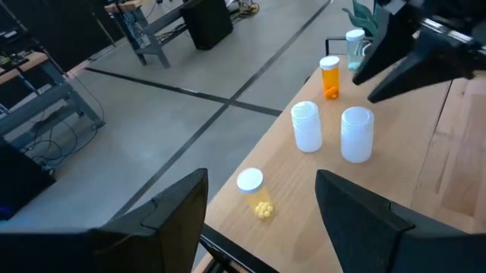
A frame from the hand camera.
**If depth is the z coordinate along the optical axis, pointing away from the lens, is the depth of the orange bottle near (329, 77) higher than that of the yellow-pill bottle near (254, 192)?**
yes

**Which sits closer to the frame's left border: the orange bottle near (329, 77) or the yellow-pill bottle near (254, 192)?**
the yellow-pill bottle

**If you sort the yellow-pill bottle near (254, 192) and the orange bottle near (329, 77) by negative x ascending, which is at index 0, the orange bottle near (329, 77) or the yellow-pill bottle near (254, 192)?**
the orange bottle

